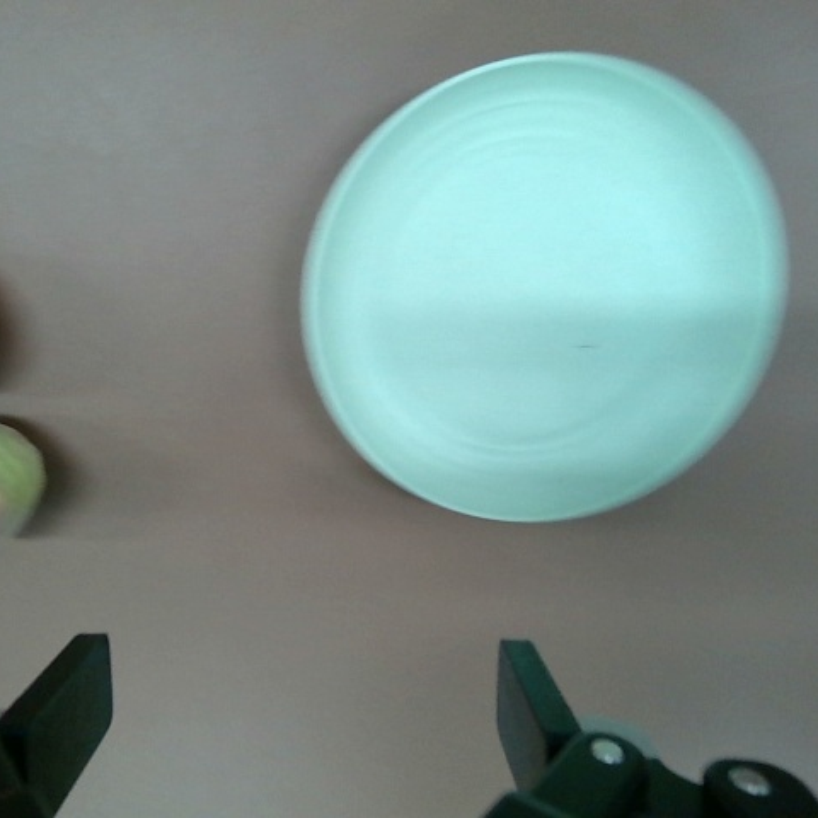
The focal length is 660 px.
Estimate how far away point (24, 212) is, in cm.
34.8
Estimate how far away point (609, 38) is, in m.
0.308
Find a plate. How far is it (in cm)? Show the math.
Location: (544, 283)
Endpoints: (545, 53), (545, 520)
Span in pixels = 520 - 53 = 467 px
Actual span ≈ 22.8 cm
Depth = focal length × actual span / span in pixels = 660 × 22.8 / 467 = 32.2 cm
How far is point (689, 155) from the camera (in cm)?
30.6
